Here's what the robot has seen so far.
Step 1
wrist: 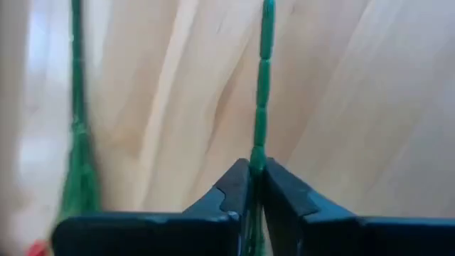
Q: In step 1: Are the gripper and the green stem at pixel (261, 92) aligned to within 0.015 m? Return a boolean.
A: False
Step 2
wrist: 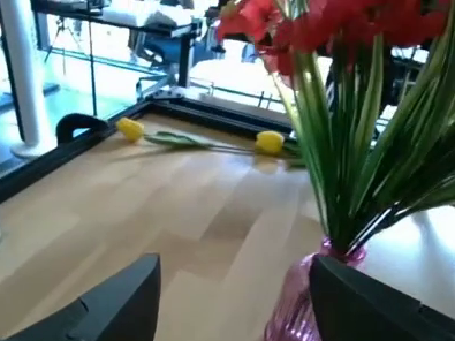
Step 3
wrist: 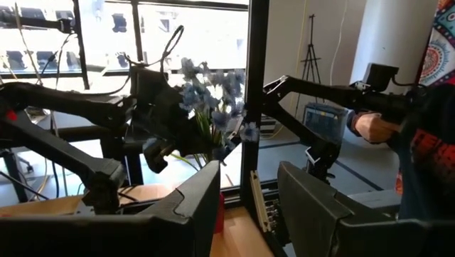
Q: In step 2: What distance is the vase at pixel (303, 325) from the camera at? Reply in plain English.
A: The scene depth at the vase at pixel (303, 325) is 0.278 m.
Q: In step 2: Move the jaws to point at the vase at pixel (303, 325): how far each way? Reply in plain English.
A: Along its own axes, the gripper should go toward the vase at pixel (303, 325) by 0.071 m right and 0.120 m down.
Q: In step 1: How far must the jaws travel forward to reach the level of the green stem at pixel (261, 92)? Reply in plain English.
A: Along the gripper's pointing direction, the green stem at pixel (261, 92) lies ahead of the fingertips by 0.024 m.
